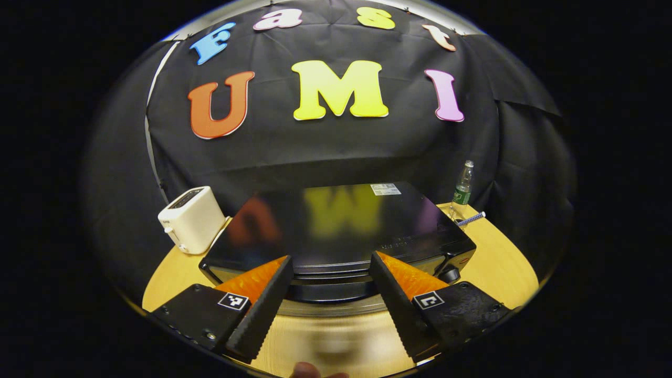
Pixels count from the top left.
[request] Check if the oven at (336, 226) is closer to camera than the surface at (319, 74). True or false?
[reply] true
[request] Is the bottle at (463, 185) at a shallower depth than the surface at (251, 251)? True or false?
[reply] false
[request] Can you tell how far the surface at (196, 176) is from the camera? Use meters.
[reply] It's roughly 0.481 m from the lens.
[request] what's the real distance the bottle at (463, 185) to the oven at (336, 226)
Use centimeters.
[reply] That's roughly 44.1 cm.
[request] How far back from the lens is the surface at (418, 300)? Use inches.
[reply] It's about 2.4 in away.
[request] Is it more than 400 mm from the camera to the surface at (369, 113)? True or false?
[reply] true
